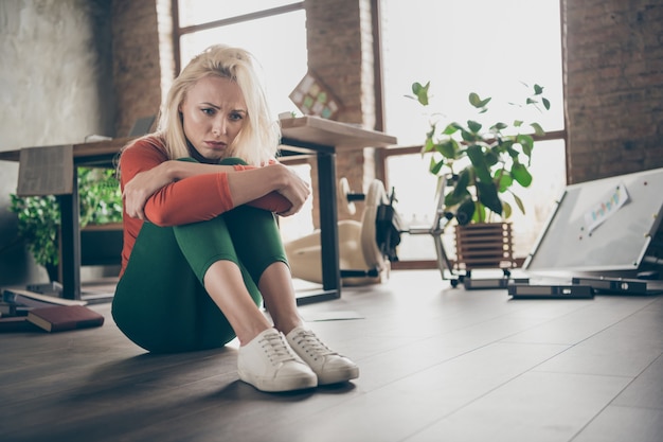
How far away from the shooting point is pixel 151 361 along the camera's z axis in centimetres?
178

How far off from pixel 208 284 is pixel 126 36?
590cm

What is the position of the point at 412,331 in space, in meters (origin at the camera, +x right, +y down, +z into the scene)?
(0.25, 0.34, 2.22)

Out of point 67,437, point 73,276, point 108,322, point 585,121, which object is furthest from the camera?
point 585,121

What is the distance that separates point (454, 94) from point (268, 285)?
4.42m

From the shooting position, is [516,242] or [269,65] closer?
[516,242]

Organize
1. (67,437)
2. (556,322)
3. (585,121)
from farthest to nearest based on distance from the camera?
(585,121) > (556,322) > (67,437)

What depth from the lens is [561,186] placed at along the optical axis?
5.24 metres

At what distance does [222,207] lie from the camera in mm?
1475

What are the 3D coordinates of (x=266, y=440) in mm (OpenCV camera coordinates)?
(-91, 307, 1019)

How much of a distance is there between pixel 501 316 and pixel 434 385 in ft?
3.93

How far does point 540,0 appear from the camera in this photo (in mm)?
5367

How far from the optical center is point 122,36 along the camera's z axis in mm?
6824

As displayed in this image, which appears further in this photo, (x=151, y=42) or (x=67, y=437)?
(x=151, y=42)

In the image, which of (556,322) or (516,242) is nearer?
(556,322)

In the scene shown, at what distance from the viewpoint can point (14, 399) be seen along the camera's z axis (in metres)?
1.40

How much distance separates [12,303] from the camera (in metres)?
3.17

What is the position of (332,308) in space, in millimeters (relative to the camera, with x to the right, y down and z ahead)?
(2, 370, 3062)

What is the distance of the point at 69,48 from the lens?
21.1 ft

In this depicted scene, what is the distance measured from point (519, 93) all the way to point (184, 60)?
3091 millimetres

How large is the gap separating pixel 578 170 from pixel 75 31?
448 cm

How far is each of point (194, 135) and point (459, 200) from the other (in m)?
2.77

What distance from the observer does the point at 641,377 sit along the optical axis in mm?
1363
